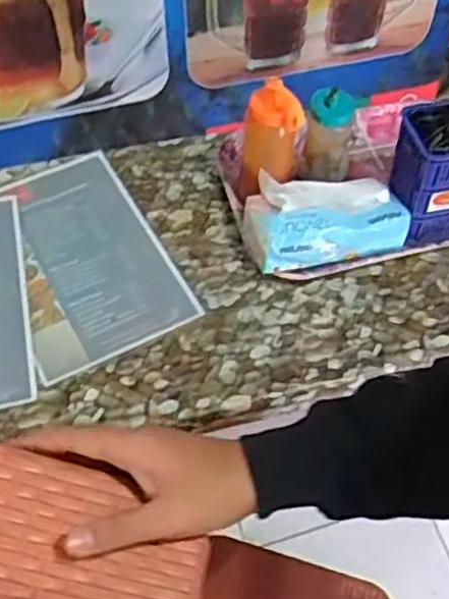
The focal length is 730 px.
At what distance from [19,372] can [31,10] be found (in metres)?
0.726

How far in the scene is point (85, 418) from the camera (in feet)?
2.842

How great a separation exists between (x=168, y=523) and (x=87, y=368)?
0.443 metres

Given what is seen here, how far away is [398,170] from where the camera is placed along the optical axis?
96.6 cm

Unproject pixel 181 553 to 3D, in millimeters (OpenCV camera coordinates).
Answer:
(-29, 172, 501)

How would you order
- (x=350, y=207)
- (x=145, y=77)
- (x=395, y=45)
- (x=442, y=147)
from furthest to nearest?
1. (x=395, y=45)
2. (x=145, y=77)
3. (x=350, y=207)
4. (x=442, y=147)

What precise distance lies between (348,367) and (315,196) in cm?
23.5

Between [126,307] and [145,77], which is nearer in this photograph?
[126,307]

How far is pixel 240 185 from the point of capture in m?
1.068

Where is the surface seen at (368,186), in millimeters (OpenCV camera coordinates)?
(196, -154, 984)

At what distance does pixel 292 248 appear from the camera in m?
0.934

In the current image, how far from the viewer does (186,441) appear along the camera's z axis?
0.511 meters

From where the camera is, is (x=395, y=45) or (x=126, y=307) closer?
(x=126, y=307)

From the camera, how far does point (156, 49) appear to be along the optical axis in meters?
1.475

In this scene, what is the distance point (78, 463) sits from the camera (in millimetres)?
520

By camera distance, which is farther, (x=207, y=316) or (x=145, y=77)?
(x=145, y=77)

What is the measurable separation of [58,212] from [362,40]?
0.929 metres

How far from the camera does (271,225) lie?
929 millimetres

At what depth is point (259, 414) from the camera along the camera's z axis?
0.895 m

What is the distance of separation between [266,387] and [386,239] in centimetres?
26.1

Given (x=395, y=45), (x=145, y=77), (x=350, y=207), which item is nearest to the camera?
(x=350, y=207)

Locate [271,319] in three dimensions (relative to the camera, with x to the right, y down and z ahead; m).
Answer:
(0.061, 0.026, 0.947)

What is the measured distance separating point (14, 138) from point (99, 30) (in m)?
0.288
